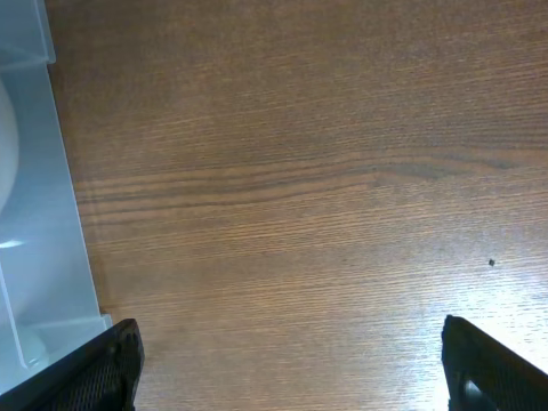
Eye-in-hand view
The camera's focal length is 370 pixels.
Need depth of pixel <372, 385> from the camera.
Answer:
29.3 centimetres from the camera.
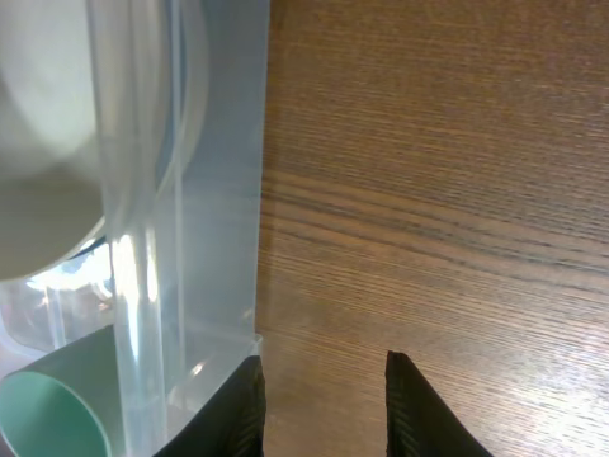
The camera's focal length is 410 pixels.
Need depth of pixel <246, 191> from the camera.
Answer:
24.3 centimetres from the camera.
